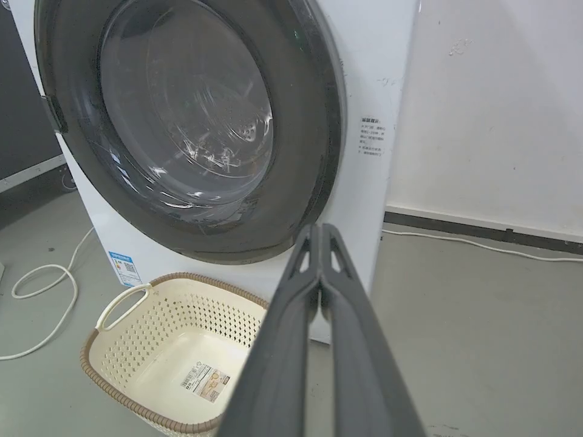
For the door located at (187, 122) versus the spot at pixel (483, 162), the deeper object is the spot at pixel (483, 162).
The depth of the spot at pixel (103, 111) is 50 centimeters.
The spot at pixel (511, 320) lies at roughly 67 centimeters from the camera.
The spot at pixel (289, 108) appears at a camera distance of 36 centimeters.
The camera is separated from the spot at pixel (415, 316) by 71 centimeters.
